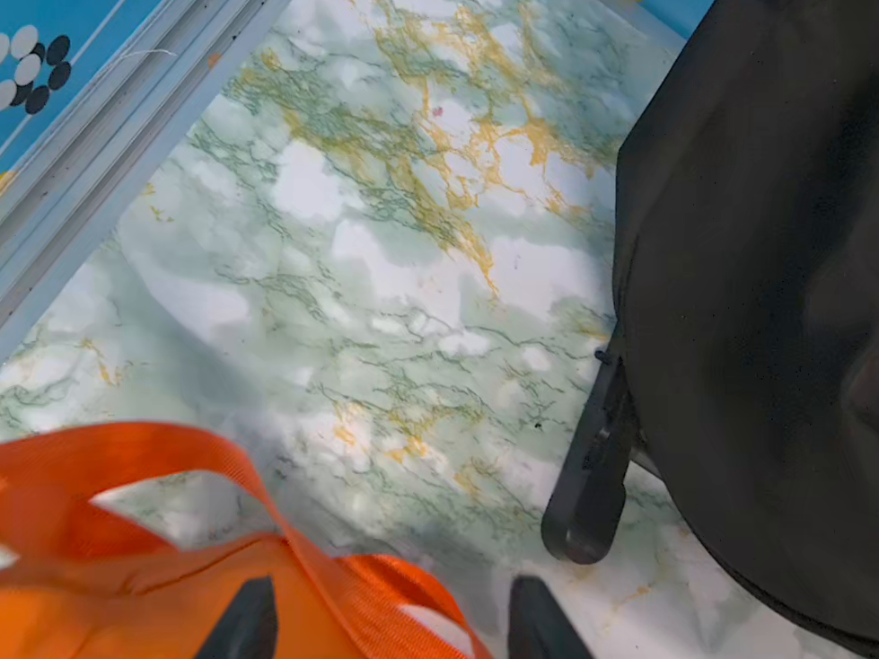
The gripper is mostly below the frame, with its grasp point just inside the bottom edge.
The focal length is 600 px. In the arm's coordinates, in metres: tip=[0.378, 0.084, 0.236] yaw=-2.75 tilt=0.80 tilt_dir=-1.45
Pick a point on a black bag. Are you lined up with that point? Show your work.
Black bag: pixel (846, 191)
Going straight down, the gripper lands at: (264, 513)
Offset right in the image: about 0.197 m
Offset up in the image: about 0.112 m
Image right, in the arm's axes = (cos(yaw), sin(yaw)) = (cos(-2.75), sin(-2.75)) = (-0.924, -0.382)
Image up, in the arm's axes = (-sin(yaw), cos(yaw)) = (0.382, -0.924)
Move = offset right * image right + offset up * image up = 0.197 * (-0.924, -0.382) + 0.112 * (0.382, -0.924) = (-0.139, -0.179) m
New position = tip + move = (0.378, 0.084) + (-0.139, -0.179) = (0.239, -0.095) m
Length of the move = sqrt((-0.139)^2 + (-0.179)^2) = 0.227 m
Lined up (within 0.02 m)? 0.227 >= 0.02, so no
